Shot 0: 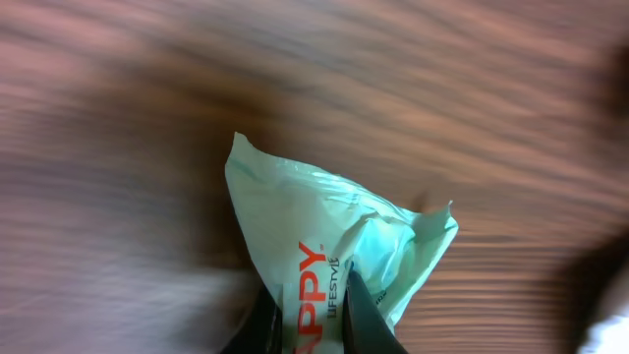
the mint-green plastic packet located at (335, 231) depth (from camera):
8.9 cm
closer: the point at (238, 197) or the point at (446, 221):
the point at (238, 197)
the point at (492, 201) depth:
12.0 cm
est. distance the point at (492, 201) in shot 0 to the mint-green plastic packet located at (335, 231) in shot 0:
7.0 cm
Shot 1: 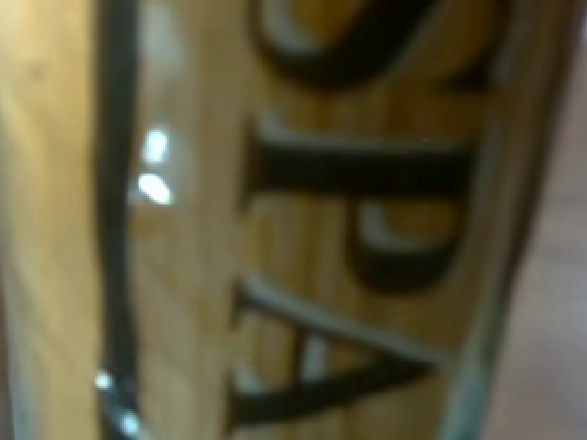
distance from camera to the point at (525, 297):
37.8 cm
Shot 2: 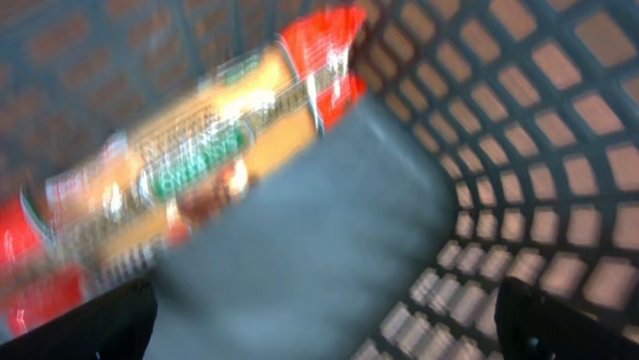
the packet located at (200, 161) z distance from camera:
21.2 cm
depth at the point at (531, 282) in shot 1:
37.9 cm
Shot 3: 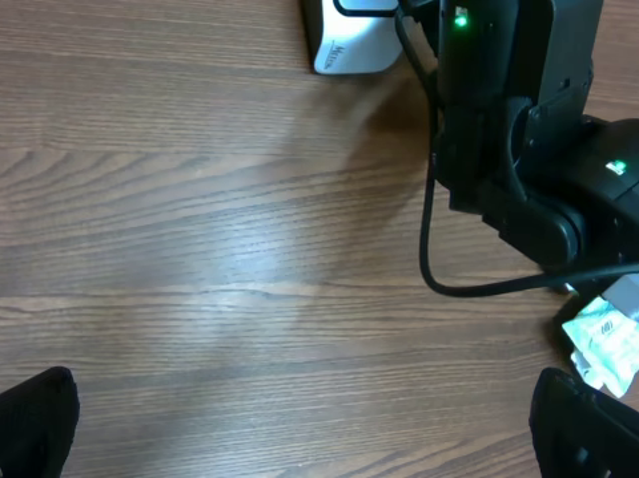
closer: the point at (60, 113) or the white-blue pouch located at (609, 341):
the point at (60, 113)
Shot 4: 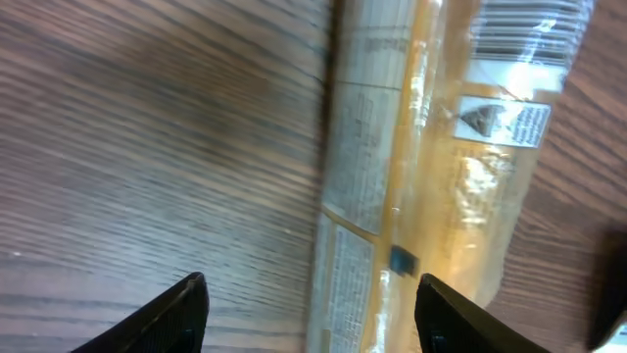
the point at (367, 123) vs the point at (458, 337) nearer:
the point at (458, 337)
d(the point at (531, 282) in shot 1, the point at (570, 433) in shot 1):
8.3 cm
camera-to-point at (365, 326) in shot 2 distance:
25.4 cm
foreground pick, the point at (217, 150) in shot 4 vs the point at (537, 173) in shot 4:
the point at (217, 150) in shot 4
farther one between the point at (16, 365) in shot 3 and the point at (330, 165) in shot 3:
the point at (330, 165) in shot 3
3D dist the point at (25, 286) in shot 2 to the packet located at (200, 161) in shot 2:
11.6 cm
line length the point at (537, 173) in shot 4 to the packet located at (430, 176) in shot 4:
8.1 cm
